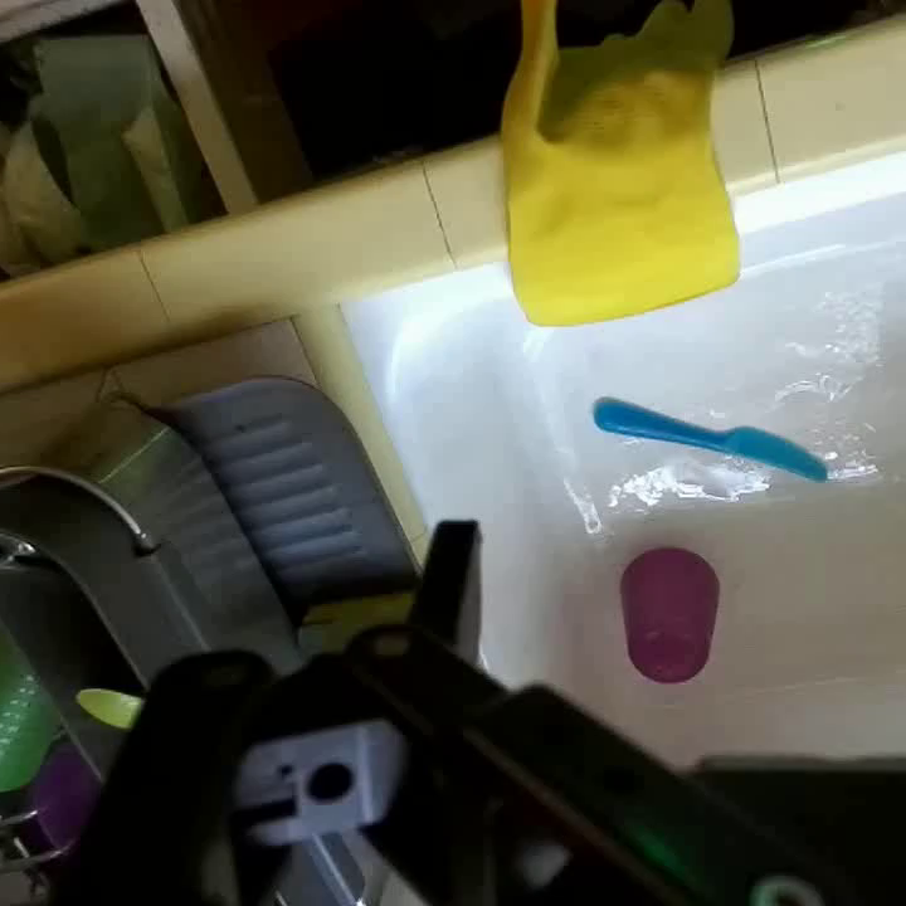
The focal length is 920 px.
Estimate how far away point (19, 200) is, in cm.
58.3
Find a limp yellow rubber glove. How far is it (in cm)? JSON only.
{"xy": [624, 240], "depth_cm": 43.6}
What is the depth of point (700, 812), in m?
0.08
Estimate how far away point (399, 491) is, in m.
0.53
